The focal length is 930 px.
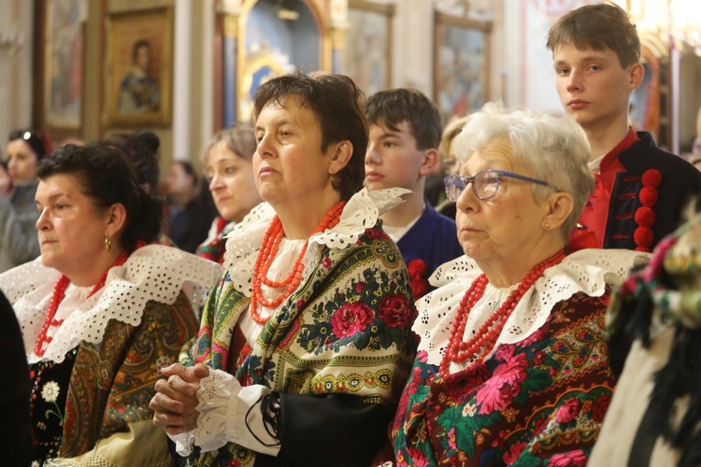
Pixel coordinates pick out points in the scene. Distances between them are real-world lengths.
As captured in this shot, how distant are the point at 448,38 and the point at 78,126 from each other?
5958mm

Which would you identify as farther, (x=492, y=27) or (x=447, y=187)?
(x=492, y=27)

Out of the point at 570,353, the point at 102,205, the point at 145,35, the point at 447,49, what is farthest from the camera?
the point at 447,49

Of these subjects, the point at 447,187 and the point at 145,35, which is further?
the point at 145,35

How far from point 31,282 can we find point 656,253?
282 cm

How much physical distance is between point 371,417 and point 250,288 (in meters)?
0.62

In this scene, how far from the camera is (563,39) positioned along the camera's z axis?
10.2 ft

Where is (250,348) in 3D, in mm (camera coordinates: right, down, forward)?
(-309, 355, 2854)

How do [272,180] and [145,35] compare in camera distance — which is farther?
[145,35]

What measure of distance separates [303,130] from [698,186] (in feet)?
4.20

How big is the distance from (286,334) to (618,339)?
3.92 feet

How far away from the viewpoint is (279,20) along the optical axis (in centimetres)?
1195

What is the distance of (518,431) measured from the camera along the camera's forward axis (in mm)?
2230

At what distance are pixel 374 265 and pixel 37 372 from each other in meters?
1.31

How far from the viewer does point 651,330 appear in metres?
1.57

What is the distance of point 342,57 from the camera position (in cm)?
1204

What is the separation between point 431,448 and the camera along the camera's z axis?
2369mm

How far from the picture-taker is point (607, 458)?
159 centimetres

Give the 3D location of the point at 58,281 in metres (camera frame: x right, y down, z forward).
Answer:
(-1.13, 0.19, 3.58)

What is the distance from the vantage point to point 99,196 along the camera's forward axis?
135 inches

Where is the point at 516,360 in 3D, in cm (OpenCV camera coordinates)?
(41, 31, 227)

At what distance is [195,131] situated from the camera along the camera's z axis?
10672 mm

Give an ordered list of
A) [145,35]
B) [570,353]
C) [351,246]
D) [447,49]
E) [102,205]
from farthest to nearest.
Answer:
[447,49] → [145,35] → [102,205] → [351,246] → [570,353]
